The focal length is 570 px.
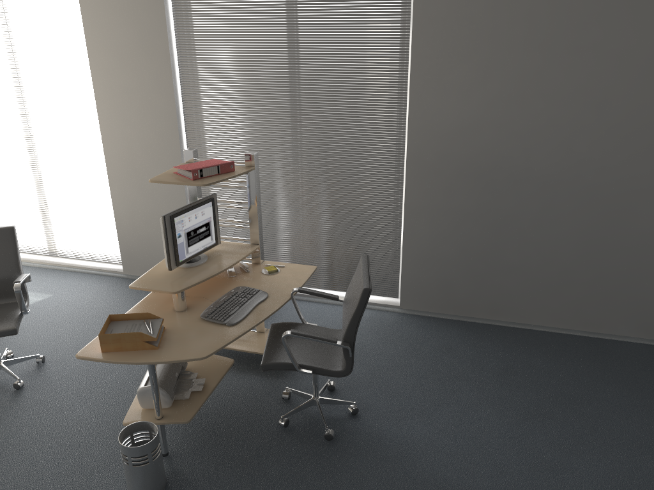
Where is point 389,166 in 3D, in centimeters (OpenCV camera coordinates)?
(51, -64, 463)

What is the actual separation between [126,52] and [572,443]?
14.7 ft

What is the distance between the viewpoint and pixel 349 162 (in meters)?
4.70

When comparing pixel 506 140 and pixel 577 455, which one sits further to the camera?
pixel 506 140

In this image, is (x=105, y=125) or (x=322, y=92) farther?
(x=105, y=125)

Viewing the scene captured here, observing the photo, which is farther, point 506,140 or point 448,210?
point 448,210

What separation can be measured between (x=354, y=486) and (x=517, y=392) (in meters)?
1.44

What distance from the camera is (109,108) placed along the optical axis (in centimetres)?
505

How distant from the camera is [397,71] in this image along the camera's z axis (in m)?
4.32

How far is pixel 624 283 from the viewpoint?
4.40 m

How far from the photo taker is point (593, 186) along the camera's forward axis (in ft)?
13.7

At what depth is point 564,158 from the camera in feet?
13.7

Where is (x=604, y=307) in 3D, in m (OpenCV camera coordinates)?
(2.21, 0.50, 4.51)

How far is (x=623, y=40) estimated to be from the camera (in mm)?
3790

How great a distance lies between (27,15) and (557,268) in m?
5.11

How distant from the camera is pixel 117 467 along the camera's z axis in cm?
333

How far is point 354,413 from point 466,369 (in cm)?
100

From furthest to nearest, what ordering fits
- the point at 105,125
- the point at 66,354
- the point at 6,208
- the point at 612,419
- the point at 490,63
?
the point at 6,208, the point at 105,125, the point at 66,354, the point at 490,63, the point at 612,419

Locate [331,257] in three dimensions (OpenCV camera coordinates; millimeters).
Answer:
(37, 112, 5085)

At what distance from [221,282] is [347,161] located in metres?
1.52

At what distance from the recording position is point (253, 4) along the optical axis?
14.5 ft

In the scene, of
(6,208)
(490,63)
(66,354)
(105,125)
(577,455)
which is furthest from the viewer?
(6,208)

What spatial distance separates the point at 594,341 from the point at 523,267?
0.81 m
